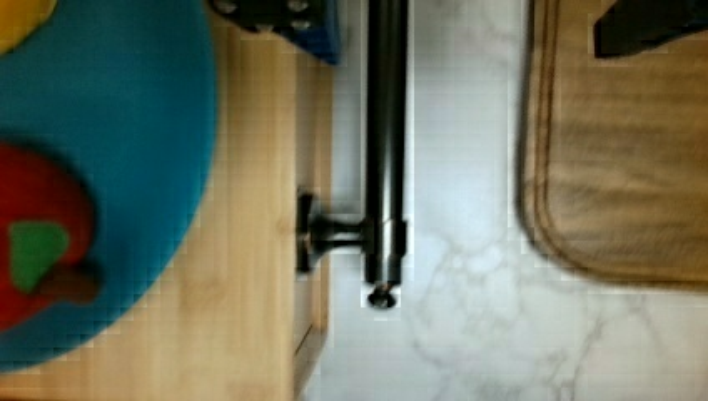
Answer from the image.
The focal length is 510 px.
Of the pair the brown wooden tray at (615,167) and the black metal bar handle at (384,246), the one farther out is the brown wooden tray.
